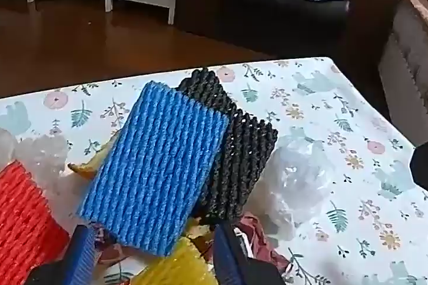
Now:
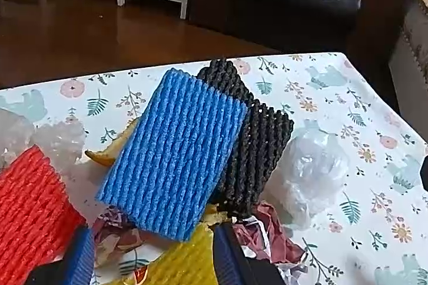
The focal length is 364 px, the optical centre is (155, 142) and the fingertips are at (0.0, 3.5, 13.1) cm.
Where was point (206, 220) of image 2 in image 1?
[188, 233]
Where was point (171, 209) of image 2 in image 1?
[151, 225]
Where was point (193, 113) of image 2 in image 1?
[173, 126]
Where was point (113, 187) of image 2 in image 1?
[93, 203]
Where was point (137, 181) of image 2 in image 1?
[117, 196]
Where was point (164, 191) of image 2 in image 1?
[144, 206]
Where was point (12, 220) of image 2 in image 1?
out of view
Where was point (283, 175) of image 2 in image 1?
[267, 186]
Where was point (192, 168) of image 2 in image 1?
[173, 183]
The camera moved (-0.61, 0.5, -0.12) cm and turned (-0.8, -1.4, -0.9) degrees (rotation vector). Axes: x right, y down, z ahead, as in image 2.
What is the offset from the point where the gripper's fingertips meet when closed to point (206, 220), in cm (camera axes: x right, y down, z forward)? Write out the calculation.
Match in image 1: (188, 233)
Lens distortion: small
Corrected for the turn = (188, 233) rotated by (0.8, 1.4, 0.9) degrees = (195, 228)
Parallax in x = 195 - 206 = -11 px
Pixels from centre = 195 - 155 = 40 px
Depth = (focal length * move right - pixels from centre * move ahead) / parallax = (364 * (-0.61) - 40 * (-0.12)) / (-11) = (-222.04 - (-4.8)) / (-11) = -217.24 / (-11) = 19.7 cm
Right of the camera = (x - centre x) * depth / focal length = (206 - 155) * 19.7 / 364 = 2.8 cm
Down from the camera = (y - centre y) * depth / focal length = (220 - 142) * 19.7 / 364 = 4.2 cm
From the fingertips = (right, down, depth) - fingertips = (2.8, 4.2, 19.7) - (0.0, 3.5, 13.1) = (2.8, 0.7, 6.6) cm
Between the fingers? no
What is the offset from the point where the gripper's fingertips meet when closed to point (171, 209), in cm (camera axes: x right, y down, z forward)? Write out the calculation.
Match in image 1: (151, 225)
Lens distortion: small
Corrected for the turn = (151, 225) rotated by (0.8, 1.4, 0.9) degrees = (159, 220)
Parallax in x = 159 - 171 = -12 px
Pixels from centre = 159 - 155 = 4 px
Depth = (focal length * move right - pixels from centre * move ahead) / parallax = (364 * (-0.61) - 4 * (-0.12)) / (-12) = (-222.04 - (-0.48)) / (-12) = -221.56 / (-12) = 18.5 cm
Right of the camera = (x - centre x) * depth / focal length = (171 - 155) * 18.5 / 364 = 0.8 cm
Down from the camera = (y - centre y) * depth / focal length = (209 - 142) * 18.5 / 364 = 3.4 cm
From the fingertips = (right, down, depth) - fingertips = (0.8, 3.4, 18.5) - (0.0, 3.5, 13.1) = (0.8, -0.1, 5.4) cm
Between the fingers? no
